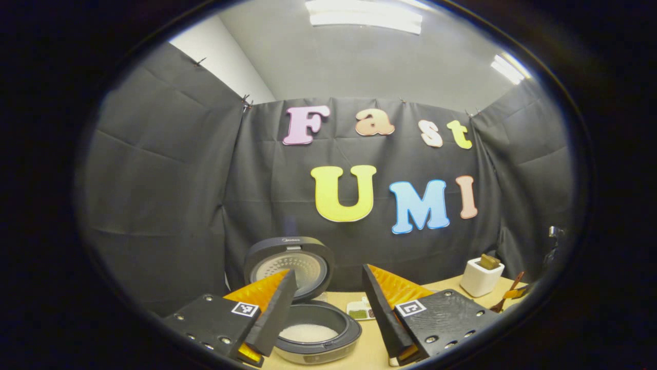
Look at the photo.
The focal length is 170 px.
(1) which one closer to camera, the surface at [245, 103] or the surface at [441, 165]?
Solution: The surface at [441, 165] is the nearer one.
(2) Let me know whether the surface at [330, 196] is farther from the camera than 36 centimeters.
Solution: yes
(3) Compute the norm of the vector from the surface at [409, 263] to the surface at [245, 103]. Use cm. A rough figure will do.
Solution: About 172 centimeters apart.
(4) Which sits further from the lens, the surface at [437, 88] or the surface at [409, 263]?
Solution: I think the surface at [437, 88].
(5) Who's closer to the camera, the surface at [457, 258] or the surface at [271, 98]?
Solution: The surface at [457, 258].
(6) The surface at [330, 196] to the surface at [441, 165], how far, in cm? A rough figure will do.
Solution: Around 72 centimeters.
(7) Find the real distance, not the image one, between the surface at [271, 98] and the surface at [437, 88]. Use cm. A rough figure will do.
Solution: 282 centimeters or so.
